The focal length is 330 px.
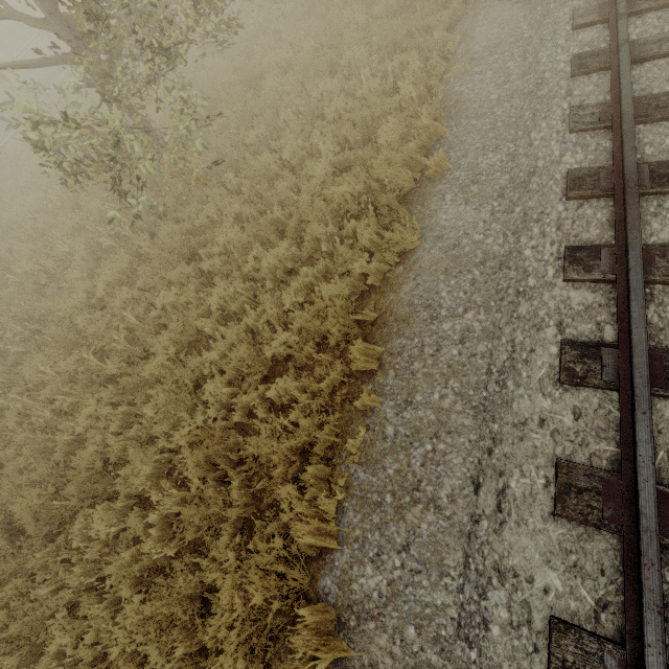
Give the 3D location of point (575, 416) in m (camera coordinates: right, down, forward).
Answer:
(1.97, 0.67, 2.73)

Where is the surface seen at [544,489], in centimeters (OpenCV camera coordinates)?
(163, 121, 260)

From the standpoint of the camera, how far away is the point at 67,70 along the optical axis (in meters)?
17.1

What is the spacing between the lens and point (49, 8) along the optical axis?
592 cm

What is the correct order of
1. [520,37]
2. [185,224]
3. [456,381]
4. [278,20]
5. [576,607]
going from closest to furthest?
[576,607]
[456,381]
[520,37]
[185,224]
[278,20]

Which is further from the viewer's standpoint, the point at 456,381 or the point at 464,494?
the point at 456,381

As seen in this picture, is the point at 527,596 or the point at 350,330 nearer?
the point at 527,596

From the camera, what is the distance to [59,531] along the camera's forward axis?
5008 millimetres

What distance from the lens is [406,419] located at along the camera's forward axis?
133 inches

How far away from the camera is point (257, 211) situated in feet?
21.2

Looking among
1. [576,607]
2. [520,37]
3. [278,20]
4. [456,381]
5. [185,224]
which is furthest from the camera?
[278,20]

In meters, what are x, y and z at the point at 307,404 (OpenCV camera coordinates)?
(-0.34, 0.90, 4.31)

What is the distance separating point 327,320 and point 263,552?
2.71 meters

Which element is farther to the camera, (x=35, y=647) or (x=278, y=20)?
(x=278, y=20)

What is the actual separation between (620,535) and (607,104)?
449cm

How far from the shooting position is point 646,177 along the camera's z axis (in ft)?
10.9

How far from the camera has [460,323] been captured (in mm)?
3584

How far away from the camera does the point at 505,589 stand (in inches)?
96.7

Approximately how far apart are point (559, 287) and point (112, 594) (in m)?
6.11

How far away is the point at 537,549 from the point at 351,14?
10.8m

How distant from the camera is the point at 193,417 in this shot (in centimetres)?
466

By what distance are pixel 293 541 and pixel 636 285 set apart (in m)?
4.15

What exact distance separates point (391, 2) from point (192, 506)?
10259mm
